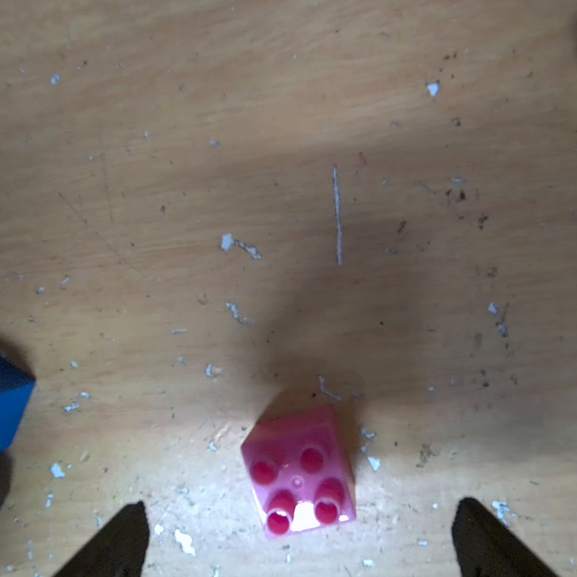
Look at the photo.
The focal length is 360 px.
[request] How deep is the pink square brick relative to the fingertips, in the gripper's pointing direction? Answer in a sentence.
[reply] The gripper's remaining advance to be level with the pink square brick is 2.1 centimeters.
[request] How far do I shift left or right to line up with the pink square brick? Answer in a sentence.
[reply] The lateral shift required before the jaws line up with the pink square brick is 0.2 centimeters right.
